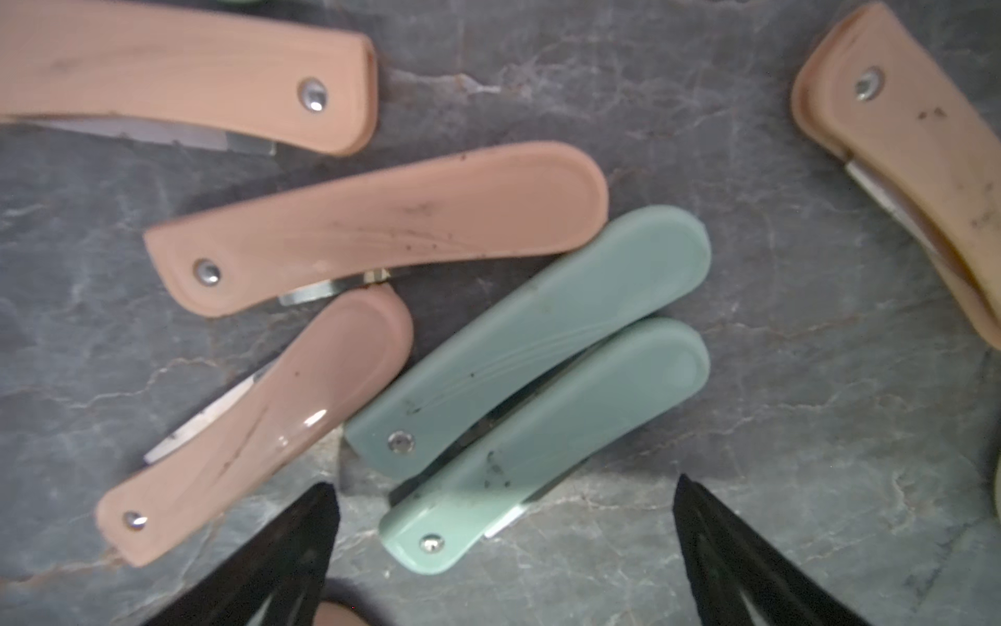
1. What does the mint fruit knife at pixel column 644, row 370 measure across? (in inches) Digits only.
0.8
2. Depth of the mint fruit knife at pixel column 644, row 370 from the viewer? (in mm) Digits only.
88
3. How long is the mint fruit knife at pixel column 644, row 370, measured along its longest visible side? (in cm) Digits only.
9.8
